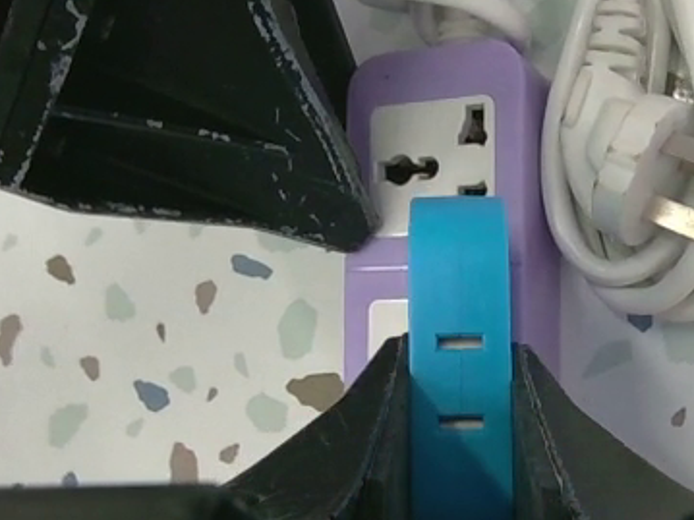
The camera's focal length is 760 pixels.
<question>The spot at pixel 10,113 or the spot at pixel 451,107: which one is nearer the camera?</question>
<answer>spot at pixel 10,113</answer>
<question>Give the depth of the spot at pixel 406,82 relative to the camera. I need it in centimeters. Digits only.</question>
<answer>19.2</answer>
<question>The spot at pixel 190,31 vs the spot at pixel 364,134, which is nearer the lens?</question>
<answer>spot at pixel 190,31</answer>
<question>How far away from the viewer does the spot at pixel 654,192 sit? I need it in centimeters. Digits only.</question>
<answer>16.3</answer>
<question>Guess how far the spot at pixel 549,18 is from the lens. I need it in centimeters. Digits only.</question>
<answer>20.6</answer>
